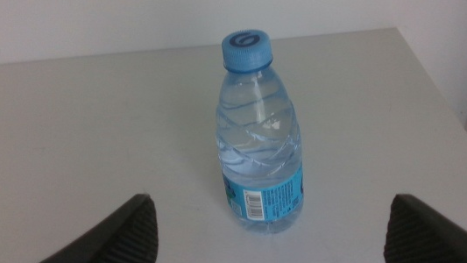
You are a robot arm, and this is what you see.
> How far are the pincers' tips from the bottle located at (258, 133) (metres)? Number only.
0.147
